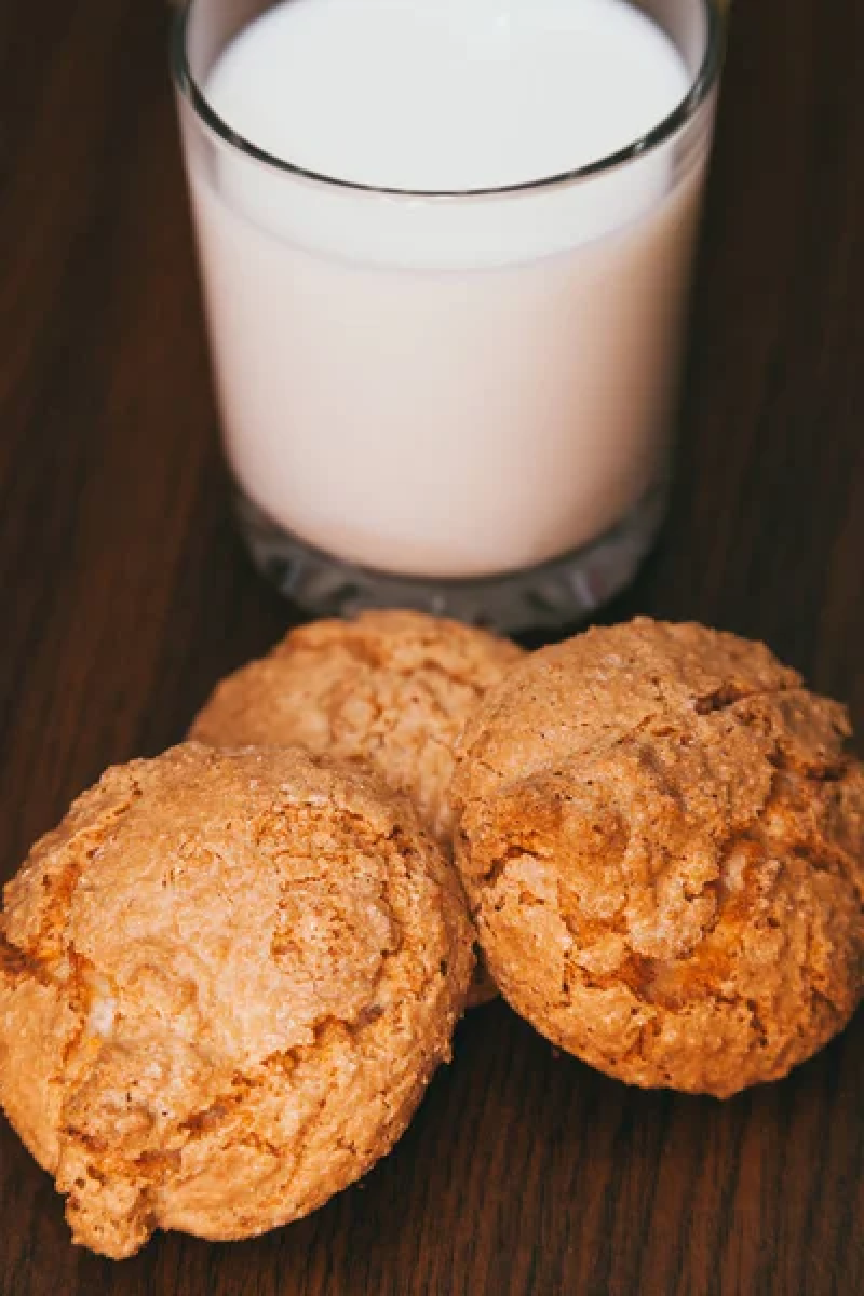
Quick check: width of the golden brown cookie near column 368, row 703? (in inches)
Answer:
Looks like 2.3 inches.
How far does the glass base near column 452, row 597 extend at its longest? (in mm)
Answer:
around 59 millimeters
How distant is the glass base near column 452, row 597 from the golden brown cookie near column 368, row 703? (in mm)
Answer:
My estimate is 47 millimeters.
